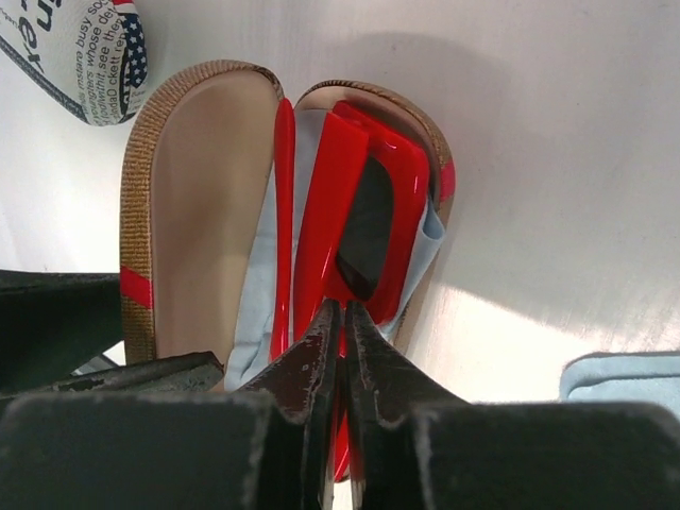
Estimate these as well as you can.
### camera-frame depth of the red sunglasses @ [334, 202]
12.3 cm

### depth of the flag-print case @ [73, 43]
16.4 cm

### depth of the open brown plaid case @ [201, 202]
12.8 cm

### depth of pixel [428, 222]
12.1 cm

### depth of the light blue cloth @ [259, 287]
16.5 cm

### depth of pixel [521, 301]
14.1 cm

